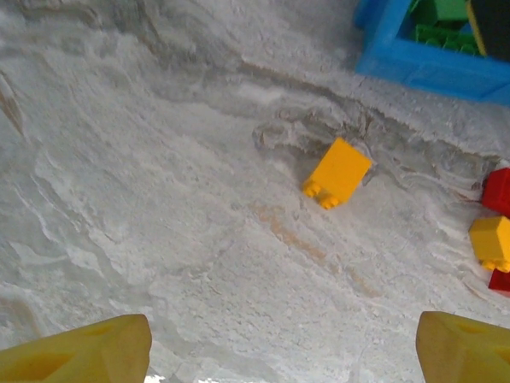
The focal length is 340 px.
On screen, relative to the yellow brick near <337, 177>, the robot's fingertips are lower.
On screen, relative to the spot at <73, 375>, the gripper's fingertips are higher.
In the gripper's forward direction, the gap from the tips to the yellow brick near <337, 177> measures 6.2 in.
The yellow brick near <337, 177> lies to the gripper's right.
